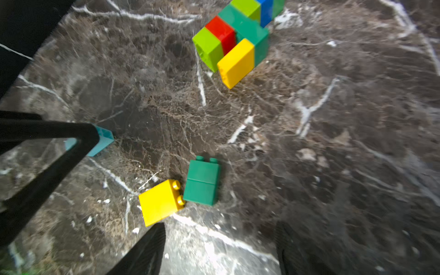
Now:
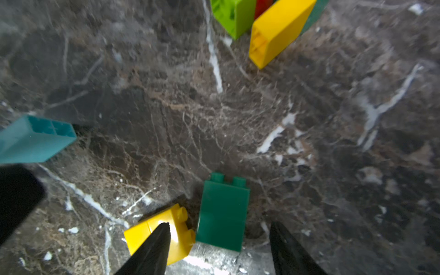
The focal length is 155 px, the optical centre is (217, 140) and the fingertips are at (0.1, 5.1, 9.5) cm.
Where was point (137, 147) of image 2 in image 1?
[150, 143]
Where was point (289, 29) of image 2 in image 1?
[241, 64]
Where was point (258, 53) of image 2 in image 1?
[226, 79]
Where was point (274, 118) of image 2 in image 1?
[239, 120]
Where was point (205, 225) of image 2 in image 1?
[188, 189]
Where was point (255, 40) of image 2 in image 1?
[222, 72]
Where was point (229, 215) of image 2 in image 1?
[204, 181]
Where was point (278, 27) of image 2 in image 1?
[232, 63]
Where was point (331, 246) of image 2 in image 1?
[280, 207]
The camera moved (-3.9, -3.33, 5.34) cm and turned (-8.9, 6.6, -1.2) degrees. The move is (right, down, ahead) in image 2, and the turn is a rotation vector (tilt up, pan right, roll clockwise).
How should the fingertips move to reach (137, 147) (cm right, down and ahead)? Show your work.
Match in image 1: (150, 143)
Lens distortion: small
Corrected for the turn = (150, 143) rotated by (8.9, -6.6, 1.2) degrees = (127, 117)
Shift in y = 117 − 147 = -30 px
Pixels from centre = 117 − 140 = -23 px
Depth = (focal length × move down − pixels from centre × move ahead) / shift = (155 × (-3.33) − (-23) × 5.34) / (-30) = (-516.15 − (-122.82)) / (-30) = -393.33 / (-30) = 13.1 cm
Right of the camera = (x − centre x) × depth / focal length = (137 − 217) × 13.1 / 155 = -6.8 cm
Down from the camera = (y − centre y) × depth / focal length = (147 − 140) × 13.1 / 155 = 0.6 cm
Offset = (right, down, depth) − fingertips = (-6.8, 0.6, 13.1) − (0.1, 5.1, 9.5) = (-6.9, -4.5, 3.6) cm
Is that point where the fingertips would close? no
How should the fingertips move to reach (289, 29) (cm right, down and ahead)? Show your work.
Match in image 1: (241, 64)
Lens distortion: small
Corrected for the turn = (241, 64) rotated by (8.9, -6.6, 1.2) degrees = (226, 33)
Shift in x = 226 − 289 = -63 px
Pixels from centre = 226 − 217 = 9 px
Depth = (focal length × move right − pixels from centre × move ahead) / shift = (155 × (-3.9) − 9 × 5.34) / (-63) = (-604.5 − 48.06) / (-63) = -652.56 / (-63) = 10.4 cm
Right of the camera ≈ 4.8 cm
Down from the camera ≈ -7.0 cm
Offset = (right, down, depth) − fingertips = (4.8, -7.0, 10.4) − (0.1, 5.1, 9.5) = (4.7, -12.1, 0.9) cm
Is that point where the fingertips would close? no
